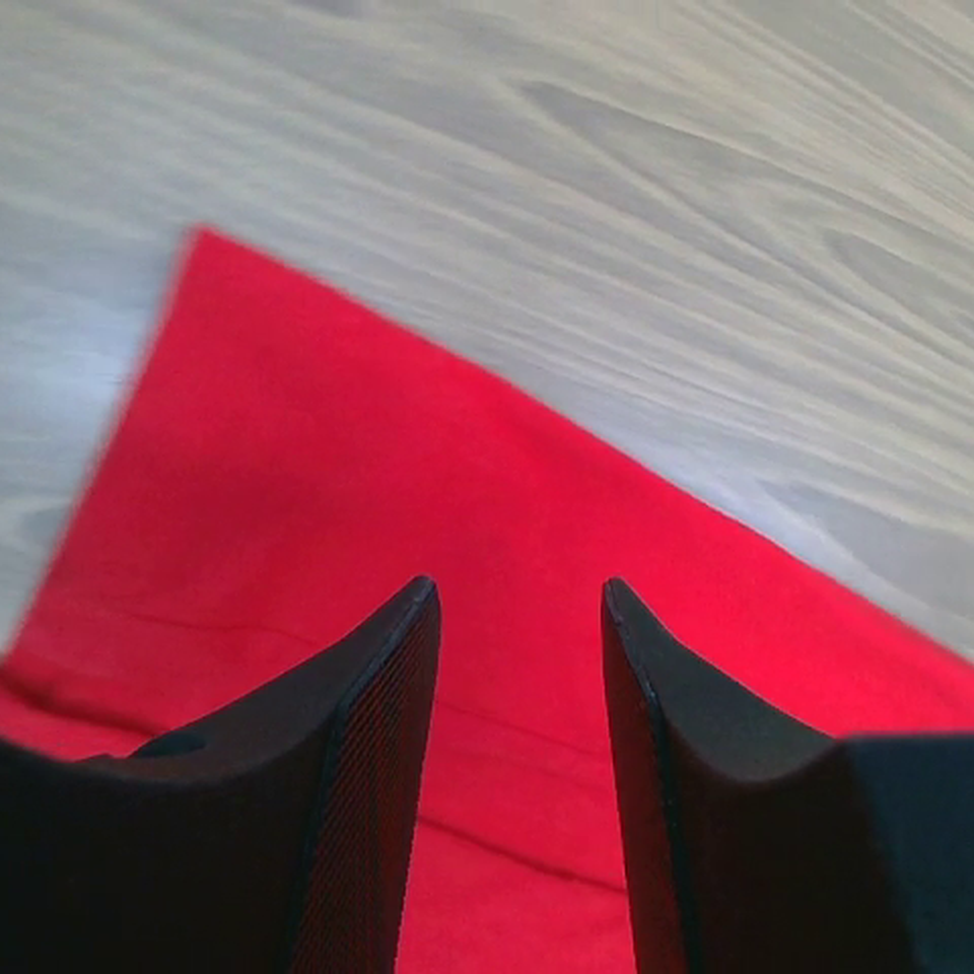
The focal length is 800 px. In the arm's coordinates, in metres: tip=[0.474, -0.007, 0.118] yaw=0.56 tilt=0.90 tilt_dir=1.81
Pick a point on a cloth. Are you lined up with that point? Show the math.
Cloth: pixel (307, 457)
Going straight down, the gripper lands at: (410, 548)
Gap right in the picture ≈ -0.030 m
Gap up in the picture ≈ 0.027 m
Picture right, in the arm's axes = (cos(yaw), sin(yaw)) = (cos(0.56), sin(0.56)) = (0.847, 0.531)
Picture up, in the arm's axes = (-sin(yaw), cos(yaw)) = (-0.531, 0.847)
Move = gap right × picture right + gap up × picture up = -0.030 × (0.847, 0.531) + 0.027 × (-0.531, 0.847) = (-0.040, 0.007) m
Goal = tip + move = (0.474, -0.007) + (-0.040, 0.007) = (0.434, 0.000) m
Length of the move = √((-0.040)² + 0.007²) = 0.041 m
Lined up (within 0.02 m)? 0.041 ≥ 0.02, so no
